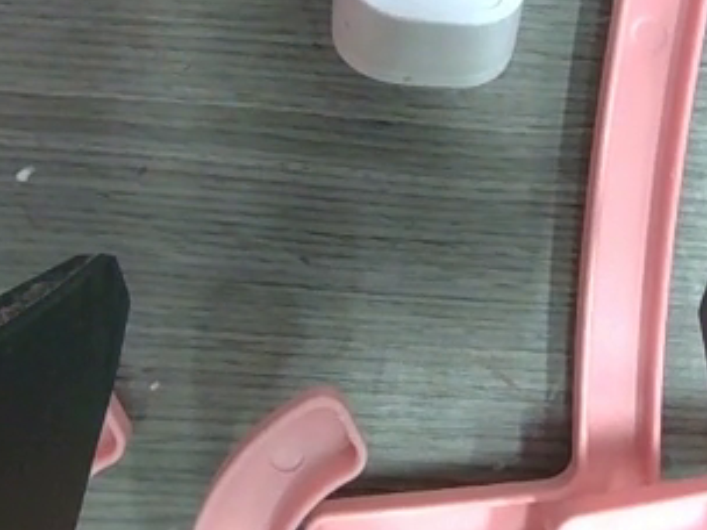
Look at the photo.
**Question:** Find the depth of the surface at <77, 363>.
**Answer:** 14 centimetres

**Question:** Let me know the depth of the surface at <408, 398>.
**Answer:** 19 centimetres

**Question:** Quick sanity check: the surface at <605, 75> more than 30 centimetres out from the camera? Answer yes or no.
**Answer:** no

